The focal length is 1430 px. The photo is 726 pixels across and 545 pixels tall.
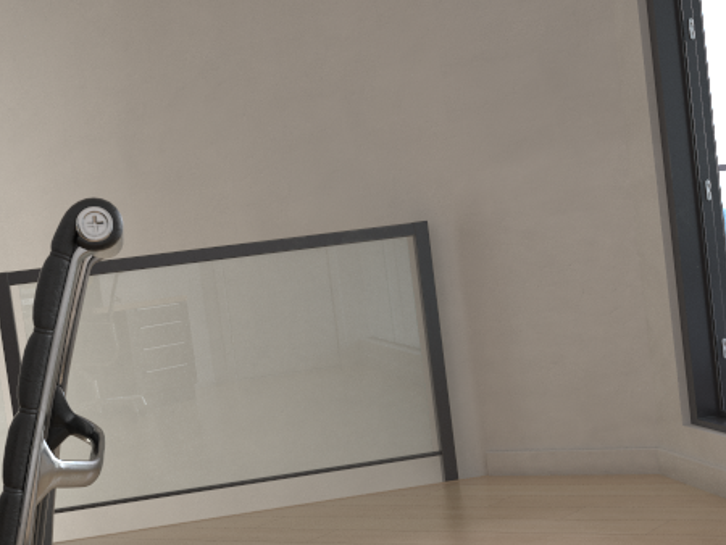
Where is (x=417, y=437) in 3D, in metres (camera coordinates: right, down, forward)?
(0.21, 0.64, 5.46)

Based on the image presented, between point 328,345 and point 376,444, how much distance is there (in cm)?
42

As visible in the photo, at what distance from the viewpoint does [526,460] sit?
17.6ft

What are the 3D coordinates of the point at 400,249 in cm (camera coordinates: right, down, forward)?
(14, -9, 545)

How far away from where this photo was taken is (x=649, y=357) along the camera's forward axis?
5.05 meters

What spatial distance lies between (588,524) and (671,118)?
139 centimetres

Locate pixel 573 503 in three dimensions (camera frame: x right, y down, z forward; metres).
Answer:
(0.70, 0.77, 4.71)

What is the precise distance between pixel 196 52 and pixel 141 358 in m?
1.51

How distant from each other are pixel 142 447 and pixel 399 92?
1671mm

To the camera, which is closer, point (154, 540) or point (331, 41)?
point (154, 540)

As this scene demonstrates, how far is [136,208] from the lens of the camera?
6.43 meters

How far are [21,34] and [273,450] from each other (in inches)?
101

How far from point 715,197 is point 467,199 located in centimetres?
103

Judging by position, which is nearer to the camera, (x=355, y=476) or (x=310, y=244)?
(x=310, y=244)

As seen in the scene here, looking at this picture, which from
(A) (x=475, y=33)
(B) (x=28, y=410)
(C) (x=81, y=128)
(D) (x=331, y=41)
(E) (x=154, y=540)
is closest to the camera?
(B) (x=28, y=410)

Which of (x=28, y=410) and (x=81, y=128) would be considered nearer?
(x=28, y=410)

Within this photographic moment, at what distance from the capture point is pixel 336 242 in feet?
17.7

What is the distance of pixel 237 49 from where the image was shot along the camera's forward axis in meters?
6.01

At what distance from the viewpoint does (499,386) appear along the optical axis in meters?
5.42

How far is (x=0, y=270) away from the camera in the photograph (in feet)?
22.9

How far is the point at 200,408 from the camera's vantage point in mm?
5329

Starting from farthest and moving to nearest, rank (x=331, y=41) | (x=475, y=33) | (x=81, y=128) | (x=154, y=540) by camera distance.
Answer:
1. (x=81, y=128)
2. (x=331, y=41)
3. (x=475, y=33)
4. (x=154, y=540)

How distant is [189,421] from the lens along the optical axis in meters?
5.32
